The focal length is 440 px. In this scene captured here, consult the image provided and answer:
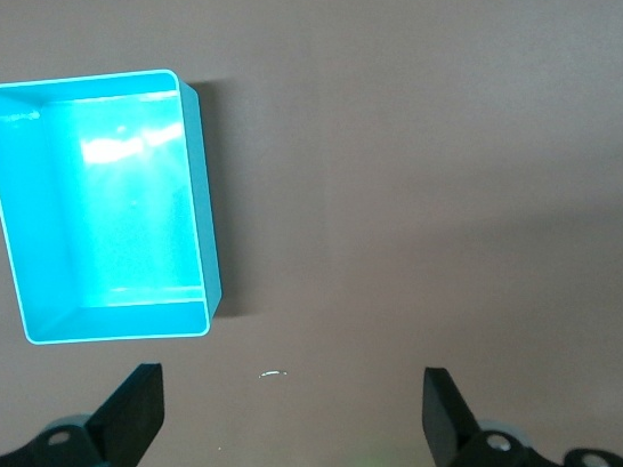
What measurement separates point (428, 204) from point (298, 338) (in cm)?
27.2

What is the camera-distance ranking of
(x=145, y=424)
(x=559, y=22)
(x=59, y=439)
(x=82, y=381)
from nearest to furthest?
(x=59, y=439) → (x=145, y=424) → (x=559, y=22) → (x=82, y=381)

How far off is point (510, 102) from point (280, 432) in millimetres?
590

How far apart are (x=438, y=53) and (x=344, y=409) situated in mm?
532

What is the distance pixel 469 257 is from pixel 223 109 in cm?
40.1

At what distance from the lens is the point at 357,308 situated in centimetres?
64.8

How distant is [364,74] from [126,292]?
0.464 meters

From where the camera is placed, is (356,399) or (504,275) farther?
(356,399)

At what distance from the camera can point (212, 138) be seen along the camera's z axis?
61.0 centimetres

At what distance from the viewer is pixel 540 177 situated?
0.597 m

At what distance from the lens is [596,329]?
0.636 m

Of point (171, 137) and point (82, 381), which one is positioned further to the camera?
point (82, 381)

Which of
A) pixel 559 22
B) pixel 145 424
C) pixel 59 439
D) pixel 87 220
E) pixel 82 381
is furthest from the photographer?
pixel 82 381

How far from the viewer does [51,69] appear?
60.2 centimetres

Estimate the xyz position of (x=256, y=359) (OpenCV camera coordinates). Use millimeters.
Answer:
(-83, 189, 672)

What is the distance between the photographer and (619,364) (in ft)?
2.116

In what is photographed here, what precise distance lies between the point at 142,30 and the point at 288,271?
0.382 meters

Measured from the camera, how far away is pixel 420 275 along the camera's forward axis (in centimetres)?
63.3

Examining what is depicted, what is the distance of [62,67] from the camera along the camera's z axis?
601 millimetres

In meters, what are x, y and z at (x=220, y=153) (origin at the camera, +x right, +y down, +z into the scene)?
(-0.125, -0.111, 0.613)

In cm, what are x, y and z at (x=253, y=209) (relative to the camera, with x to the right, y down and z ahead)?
(-8.1, -3.4, 62.7)

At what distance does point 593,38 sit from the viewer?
55.8cm

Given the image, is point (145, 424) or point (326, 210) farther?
point (326, 210)
